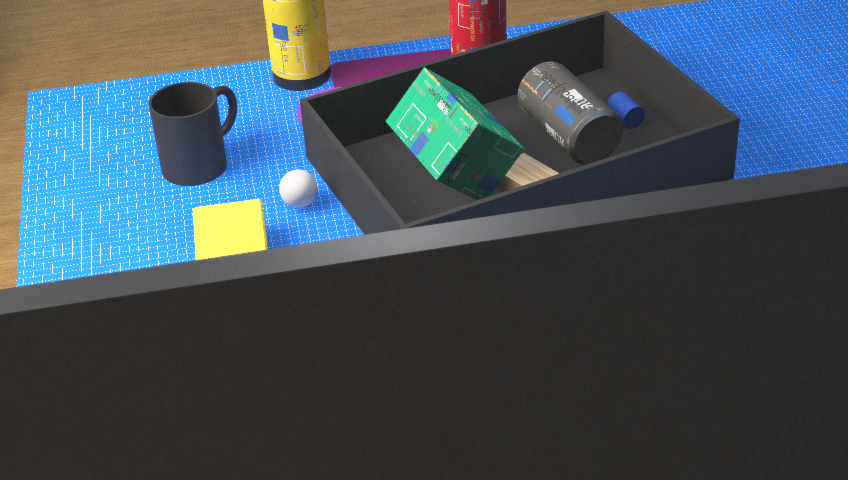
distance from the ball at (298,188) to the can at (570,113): 1.0 ft
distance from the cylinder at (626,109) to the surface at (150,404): 3.1 ft
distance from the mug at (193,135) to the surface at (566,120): 1.3 ft
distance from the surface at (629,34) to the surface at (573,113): 0.5 ft
